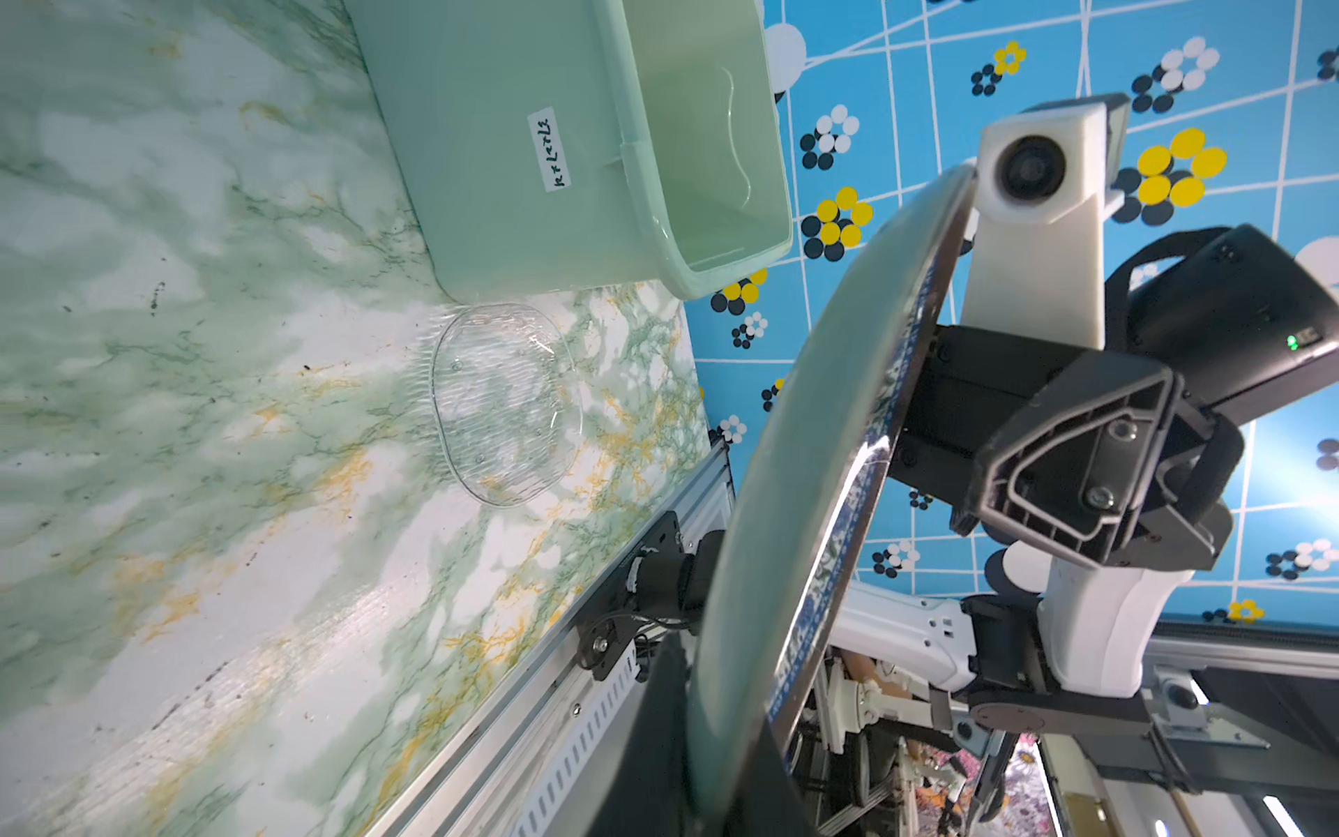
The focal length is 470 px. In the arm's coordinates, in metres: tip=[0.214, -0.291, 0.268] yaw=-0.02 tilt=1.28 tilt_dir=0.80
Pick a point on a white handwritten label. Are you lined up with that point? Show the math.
White handwritten label: pixel (551, 148)
Going straight down, the gripper lands at: (119, 610)
Error right in the image: about 0.062 m
Error up in the image: about 0.217 m
Image right, in the arm's axes = (cos(yaw), sin(yaw)) = (cos(-0.02), sin(-0.02)) = (1.000, -0.020)
Image up, in the arm's axes = (-sin(yaw), cos(yaw)) = (0.020, 1.000)
Move = error right * image right + error up * image up = 0.062 * (1.000, -0.020) + 0.217 * (0.020, 1.000) = (0.066, 0.216) m
Target = tip + move = (0.214, -0.291) + (0.066, 0.216) = (0.280, -0.075) m
Distance to move = sqrt(0.066^2 + 0.216^2) = 0.226 m
Lined up (within 0.02 m)? 0.226 >= 0.02, so no
